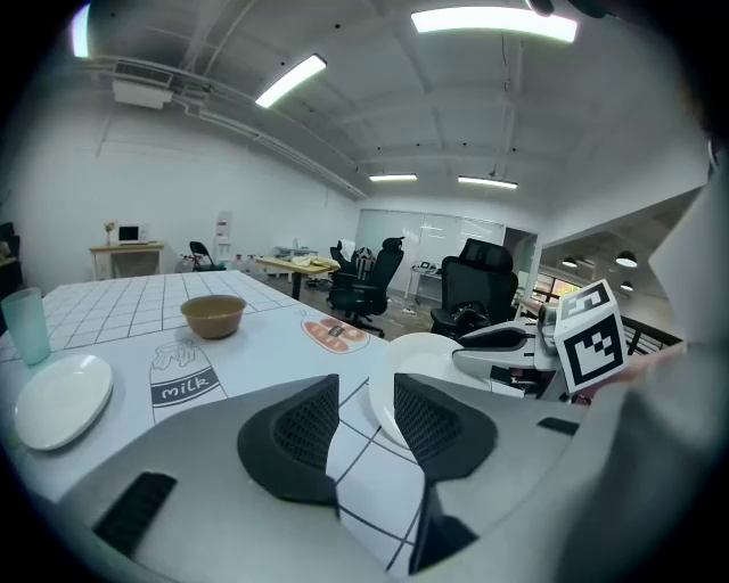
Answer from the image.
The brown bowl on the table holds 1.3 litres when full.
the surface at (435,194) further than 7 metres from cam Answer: no
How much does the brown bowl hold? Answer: The brown bowl holds 1.3 litres when full.
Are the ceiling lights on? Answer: Yes, the ceiling lights are on.
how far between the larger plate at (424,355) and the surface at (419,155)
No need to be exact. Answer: 4.7 metres
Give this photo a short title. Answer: Gripper over a table in an office
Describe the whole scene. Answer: A gripper with black fingertips reaches over a table with a white, grid-patterned cover, where a brown bowl, a greenish cup and white plates sit. Another gripper with a marker cube is on the right, by one of the plates. Behind them is a bright office with black chairs, desks and white walls.
